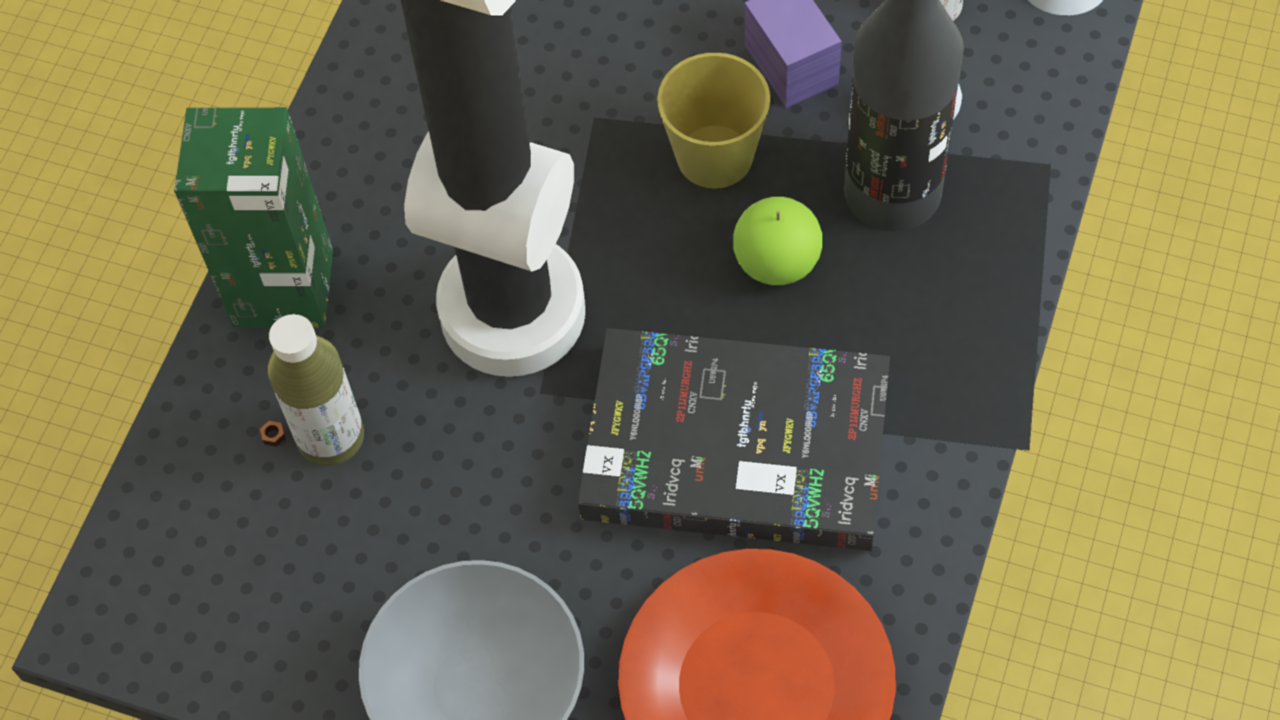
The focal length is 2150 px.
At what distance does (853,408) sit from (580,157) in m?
0.317

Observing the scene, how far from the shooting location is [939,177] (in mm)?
1616

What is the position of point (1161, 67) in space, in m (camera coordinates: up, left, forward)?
(0.389, -0.694, 2.856)

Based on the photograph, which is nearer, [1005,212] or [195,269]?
[1005,212]

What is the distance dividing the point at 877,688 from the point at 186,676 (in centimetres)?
48.2

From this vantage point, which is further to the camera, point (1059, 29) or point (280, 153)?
point (1059, 29)

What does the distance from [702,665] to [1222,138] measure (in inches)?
61.94

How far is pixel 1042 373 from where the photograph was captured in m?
2.648

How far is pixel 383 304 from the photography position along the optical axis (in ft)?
5.392

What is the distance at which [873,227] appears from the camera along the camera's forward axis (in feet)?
5.437

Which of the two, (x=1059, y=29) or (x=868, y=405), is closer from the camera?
(x=868, y=405)

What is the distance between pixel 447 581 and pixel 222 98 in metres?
1.550

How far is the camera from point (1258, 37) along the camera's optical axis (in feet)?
9.423

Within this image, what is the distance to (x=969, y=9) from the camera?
5.748 feet

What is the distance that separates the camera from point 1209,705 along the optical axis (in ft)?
8.000

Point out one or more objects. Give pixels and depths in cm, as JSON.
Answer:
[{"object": "cup", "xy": [714, 114], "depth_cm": 169.3}, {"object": "bottle", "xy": [313, 393], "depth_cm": 148.4}]

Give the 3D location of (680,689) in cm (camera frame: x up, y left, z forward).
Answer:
(-22.8, -2.8, 148.3)

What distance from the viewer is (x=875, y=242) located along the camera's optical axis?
64.99 inches
